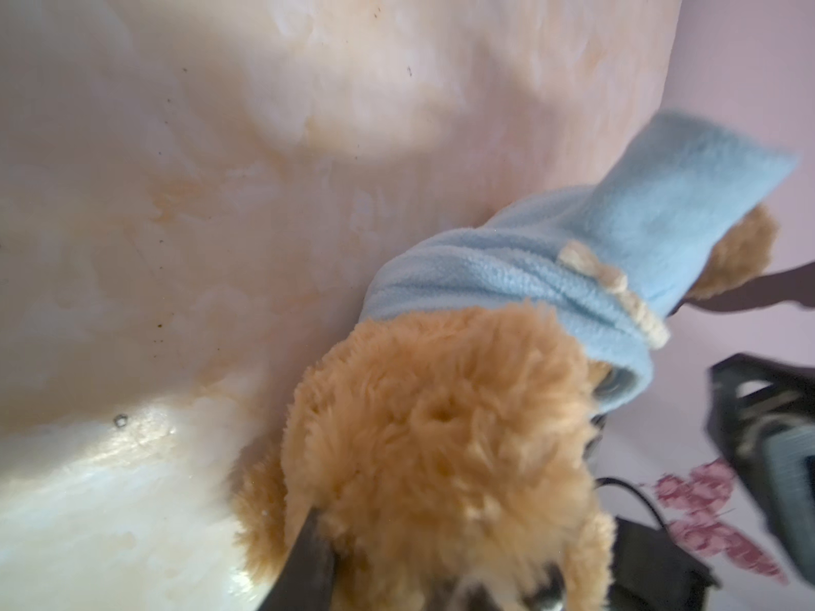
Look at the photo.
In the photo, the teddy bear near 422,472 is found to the right of the gripper.
